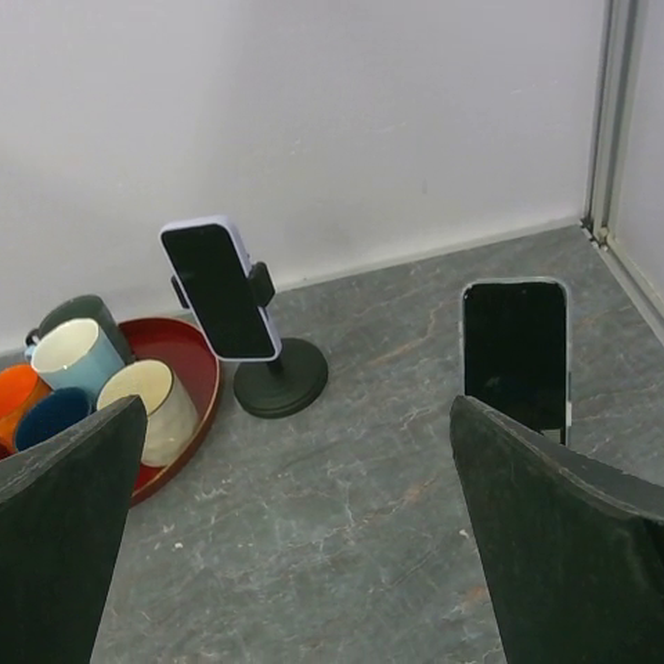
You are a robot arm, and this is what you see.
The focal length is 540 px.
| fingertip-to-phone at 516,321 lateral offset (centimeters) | right 15.3 |
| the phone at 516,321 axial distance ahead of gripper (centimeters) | 17.1 |
